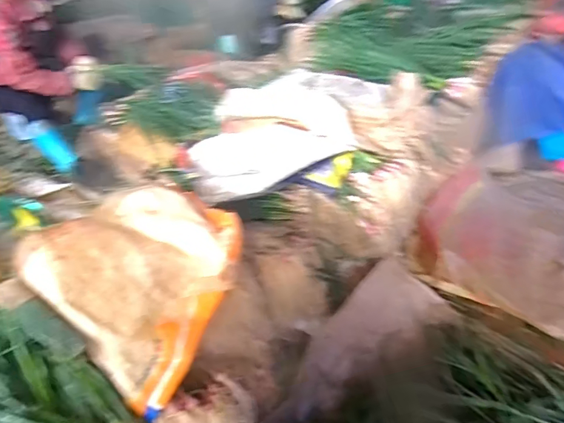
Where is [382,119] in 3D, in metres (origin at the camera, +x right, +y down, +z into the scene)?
(0.258, -0.235, 1.114)

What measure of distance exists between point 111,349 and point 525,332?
0.971 m

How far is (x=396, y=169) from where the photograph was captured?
1112 millimetres

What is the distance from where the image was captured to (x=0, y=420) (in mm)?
663

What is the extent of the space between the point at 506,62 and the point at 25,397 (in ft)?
5.684

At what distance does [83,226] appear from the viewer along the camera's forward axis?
3.028 feet

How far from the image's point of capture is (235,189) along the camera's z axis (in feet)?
3.437

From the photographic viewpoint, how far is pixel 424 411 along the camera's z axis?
0.846 meters

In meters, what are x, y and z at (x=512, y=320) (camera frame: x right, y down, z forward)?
(0.594, 0.283, 1.125)

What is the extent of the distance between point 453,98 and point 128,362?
1273 millimetres

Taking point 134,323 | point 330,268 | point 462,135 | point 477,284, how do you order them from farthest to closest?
point 462,135 → point 477,284 → point 330,268 → point 134,323

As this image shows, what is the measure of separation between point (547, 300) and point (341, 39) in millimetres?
1085

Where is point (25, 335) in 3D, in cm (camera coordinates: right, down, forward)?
(-43.8, 21.2, 74.4)

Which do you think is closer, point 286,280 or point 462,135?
point 286,280

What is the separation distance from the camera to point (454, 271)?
120.4cm

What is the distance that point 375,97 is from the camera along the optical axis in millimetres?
1173

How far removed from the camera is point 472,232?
148.4 centimetres

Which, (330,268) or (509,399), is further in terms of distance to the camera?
(330,268)

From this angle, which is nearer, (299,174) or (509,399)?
(509,399)

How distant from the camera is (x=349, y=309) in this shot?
1058 mm

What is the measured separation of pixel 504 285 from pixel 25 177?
5.989 feet

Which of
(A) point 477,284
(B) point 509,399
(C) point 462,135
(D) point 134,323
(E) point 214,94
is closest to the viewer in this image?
(D) point 134,323

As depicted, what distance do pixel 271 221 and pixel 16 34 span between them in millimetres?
1556
